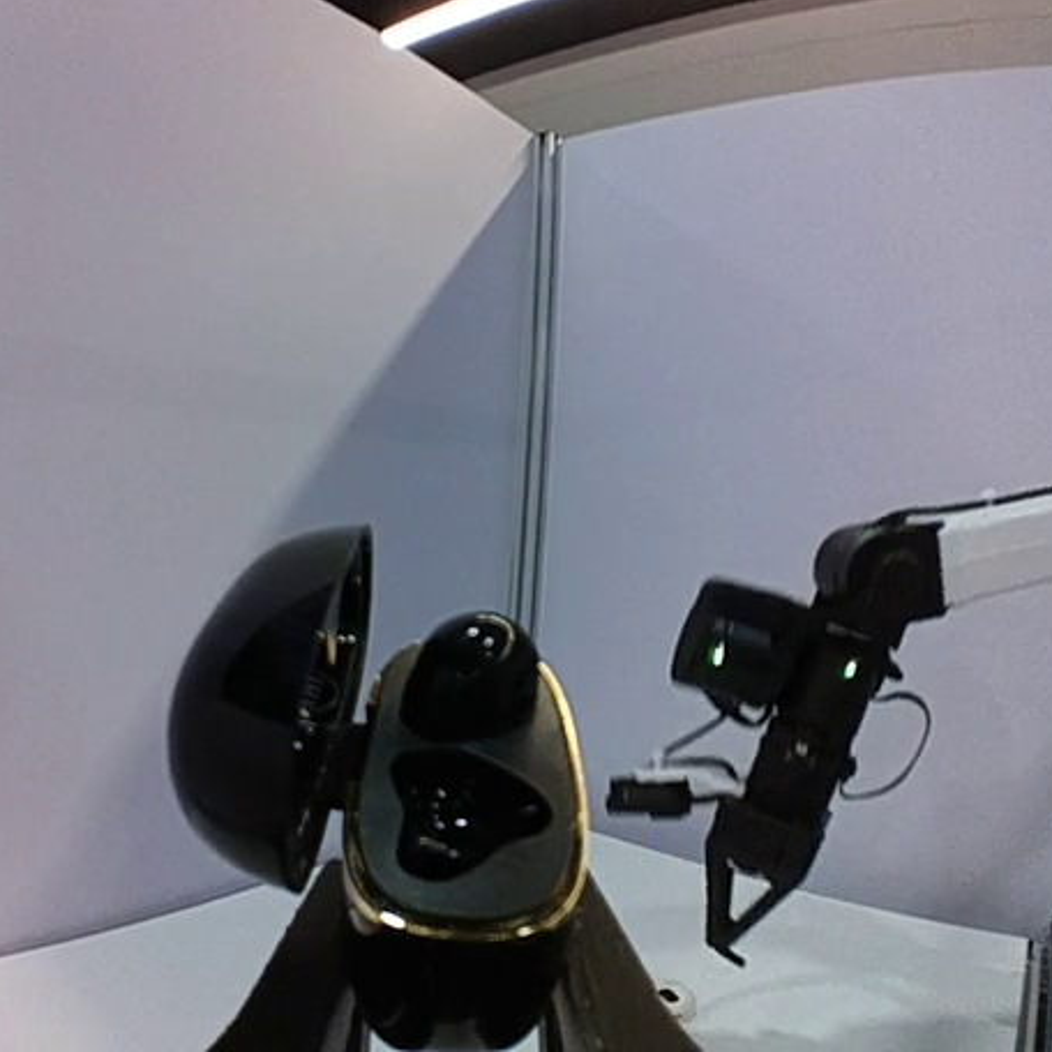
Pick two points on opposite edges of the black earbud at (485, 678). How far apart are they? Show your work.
Real size: about 1.5 cm
Opposite edges: (409, 678), (538, 678)
Apparent size = 538 - 409 = 129 px
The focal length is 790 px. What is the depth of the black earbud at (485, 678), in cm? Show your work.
Depth = focal length * real size / apparent size = 790 * 1.5 / 129 = 9.2 cm
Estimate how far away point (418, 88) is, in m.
0.86
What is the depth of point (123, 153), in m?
0.59
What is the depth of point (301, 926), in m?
0.07
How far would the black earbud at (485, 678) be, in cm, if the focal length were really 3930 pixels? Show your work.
Depth = focal length * real size / apparent size = 3930 * 1.5 / 129 = 45.7 cm
